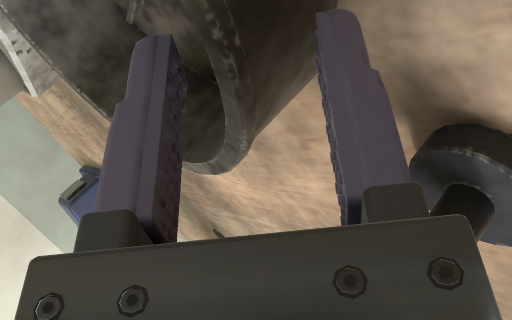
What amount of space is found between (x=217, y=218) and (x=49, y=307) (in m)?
0.360

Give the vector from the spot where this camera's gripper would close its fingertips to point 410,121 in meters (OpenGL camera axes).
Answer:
(0.055, -0.017, -0.033)

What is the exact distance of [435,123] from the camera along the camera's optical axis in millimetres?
153

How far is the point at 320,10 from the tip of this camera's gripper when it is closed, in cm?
2.4

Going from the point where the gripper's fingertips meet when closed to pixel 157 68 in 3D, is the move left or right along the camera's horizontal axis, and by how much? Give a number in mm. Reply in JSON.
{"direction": "left", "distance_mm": 21}

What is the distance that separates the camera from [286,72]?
0.136 meters

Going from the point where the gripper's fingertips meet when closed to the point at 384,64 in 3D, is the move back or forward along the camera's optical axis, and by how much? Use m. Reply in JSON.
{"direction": "forward", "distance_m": 0.022}

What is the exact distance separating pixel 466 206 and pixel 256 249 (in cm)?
9.2

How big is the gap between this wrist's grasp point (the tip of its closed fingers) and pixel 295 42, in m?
0.014

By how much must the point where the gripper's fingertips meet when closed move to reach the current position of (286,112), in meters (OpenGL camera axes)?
(0.016, -0.009, -0.084)

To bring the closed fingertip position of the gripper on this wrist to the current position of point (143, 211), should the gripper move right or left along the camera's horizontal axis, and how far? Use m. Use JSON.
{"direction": "left", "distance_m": 0.019}

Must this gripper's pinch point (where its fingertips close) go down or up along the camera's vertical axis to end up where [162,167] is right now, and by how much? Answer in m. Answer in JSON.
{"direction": "down", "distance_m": 0.032}

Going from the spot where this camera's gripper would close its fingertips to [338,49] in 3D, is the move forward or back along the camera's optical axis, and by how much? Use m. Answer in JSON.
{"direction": "back", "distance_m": 0.019}

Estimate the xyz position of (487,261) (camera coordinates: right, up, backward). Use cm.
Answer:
(9.2, -4.1, -18.9)

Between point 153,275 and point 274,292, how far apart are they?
1.9 cm

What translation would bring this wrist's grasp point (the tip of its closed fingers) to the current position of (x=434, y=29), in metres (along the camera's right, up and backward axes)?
(0.050, 0.005, 0.000)

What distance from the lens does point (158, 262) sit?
0.237ft

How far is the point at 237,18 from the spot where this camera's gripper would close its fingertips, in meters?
0.018

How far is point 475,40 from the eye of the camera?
12.1cm

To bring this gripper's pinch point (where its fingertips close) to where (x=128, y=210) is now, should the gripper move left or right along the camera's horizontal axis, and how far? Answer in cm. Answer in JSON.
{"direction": "left", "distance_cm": 2.1}
